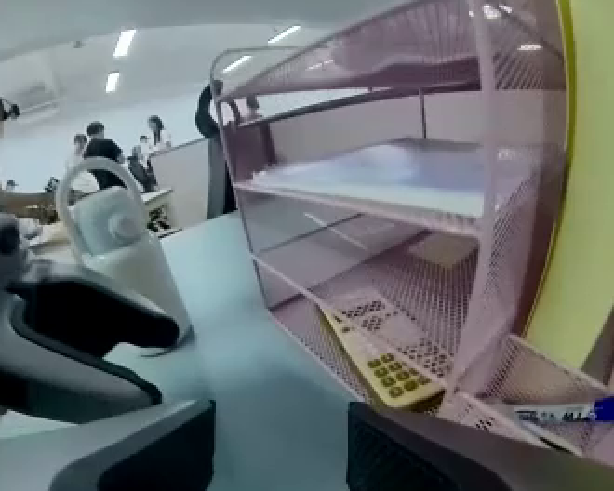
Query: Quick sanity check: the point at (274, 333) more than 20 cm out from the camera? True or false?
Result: true
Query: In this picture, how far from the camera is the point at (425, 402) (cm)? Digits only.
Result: 19.0
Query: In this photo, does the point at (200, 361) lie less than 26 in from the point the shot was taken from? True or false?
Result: true
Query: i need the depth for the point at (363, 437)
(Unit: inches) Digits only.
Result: 3.0
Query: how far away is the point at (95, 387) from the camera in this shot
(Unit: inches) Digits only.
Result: 3.8
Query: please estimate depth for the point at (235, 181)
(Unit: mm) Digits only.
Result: 272
